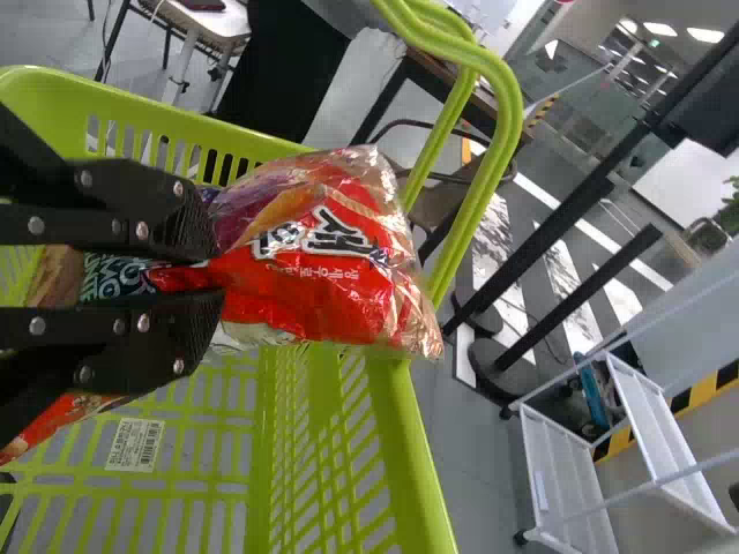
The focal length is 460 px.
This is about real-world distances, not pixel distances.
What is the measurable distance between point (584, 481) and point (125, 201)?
1.965 meters

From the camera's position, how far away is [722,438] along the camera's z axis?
1.480 metres

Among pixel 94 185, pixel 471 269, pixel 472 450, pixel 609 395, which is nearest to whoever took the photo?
pixel 94 185

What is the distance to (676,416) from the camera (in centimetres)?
165.2

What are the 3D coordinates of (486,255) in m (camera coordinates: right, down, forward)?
(0.723, -0.121, 2.942)

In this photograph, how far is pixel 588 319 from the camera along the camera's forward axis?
3.179 metres

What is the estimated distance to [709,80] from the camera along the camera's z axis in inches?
52.32

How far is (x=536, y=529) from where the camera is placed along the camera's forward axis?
1.403 m

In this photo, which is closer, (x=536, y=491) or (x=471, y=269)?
(x=536, y=491)

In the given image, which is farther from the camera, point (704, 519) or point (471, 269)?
point (471, 269)

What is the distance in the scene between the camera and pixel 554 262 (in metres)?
3.668

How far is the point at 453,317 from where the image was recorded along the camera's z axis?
79.61 inches

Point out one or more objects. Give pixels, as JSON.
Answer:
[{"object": "bag", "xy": [323, 248]}, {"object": "basket", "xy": [398, 450]}]

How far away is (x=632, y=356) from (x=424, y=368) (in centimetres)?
99.9

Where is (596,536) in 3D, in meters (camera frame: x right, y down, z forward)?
(0.756, 0.896, 1.536)

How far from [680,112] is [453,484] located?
53.97 inches

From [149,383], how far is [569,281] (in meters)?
3.758

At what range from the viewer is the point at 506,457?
170.1 centimetres
